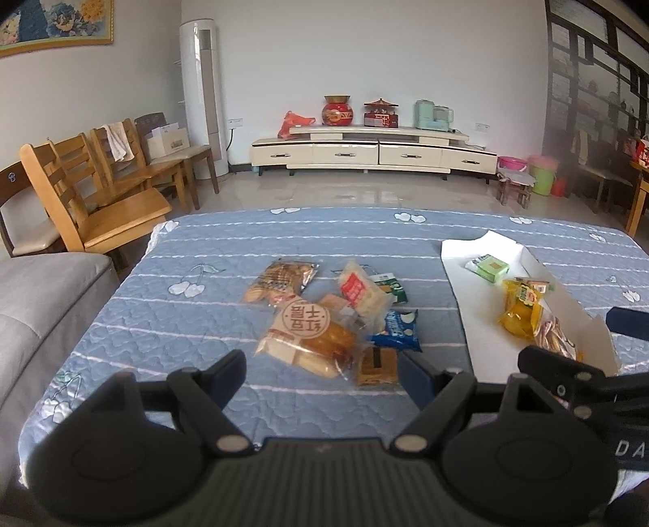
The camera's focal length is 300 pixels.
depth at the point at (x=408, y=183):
2.27 metres
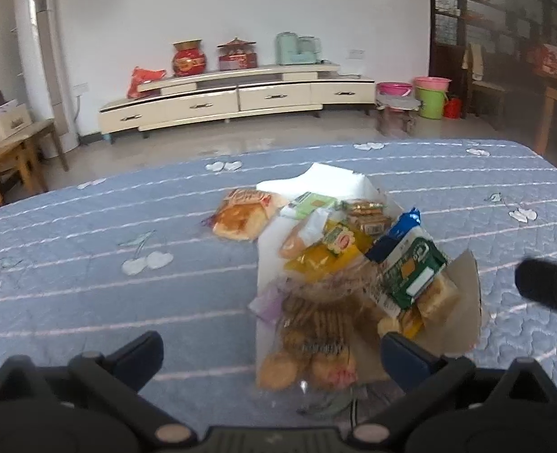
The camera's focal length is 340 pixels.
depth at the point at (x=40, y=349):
0.26 metres
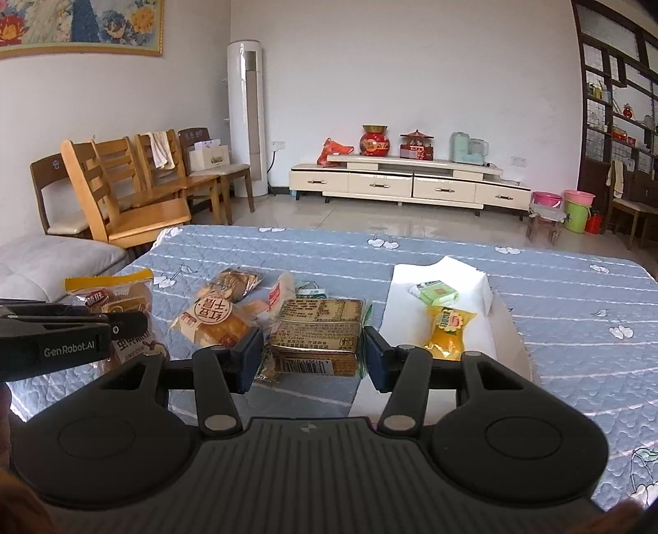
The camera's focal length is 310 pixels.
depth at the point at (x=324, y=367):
0.12 metres
